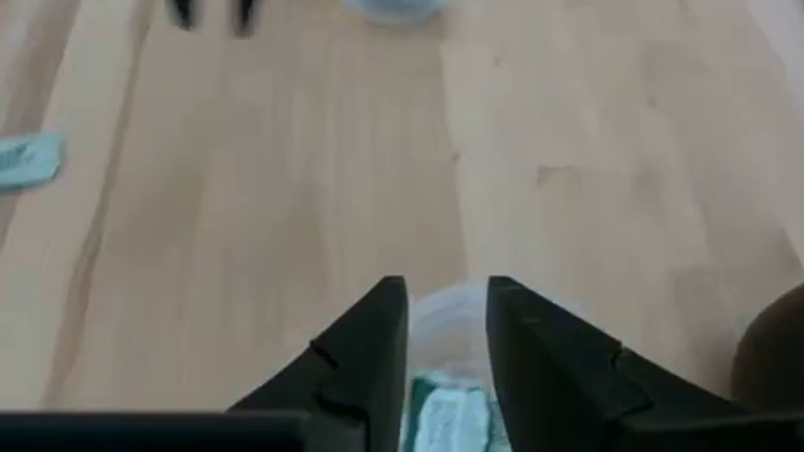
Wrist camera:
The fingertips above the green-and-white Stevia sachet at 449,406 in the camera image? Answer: yes
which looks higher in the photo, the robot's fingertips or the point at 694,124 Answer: the point at 694,124
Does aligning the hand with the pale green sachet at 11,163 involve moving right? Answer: no
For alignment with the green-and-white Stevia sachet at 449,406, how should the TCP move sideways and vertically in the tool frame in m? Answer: 0.01 to the right and 0.11 down
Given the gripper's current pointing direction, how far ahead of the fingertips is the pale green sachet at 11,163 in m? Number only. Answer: 0.19
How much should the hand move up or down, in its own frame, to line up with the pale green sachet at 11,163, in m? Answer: 0.03 down
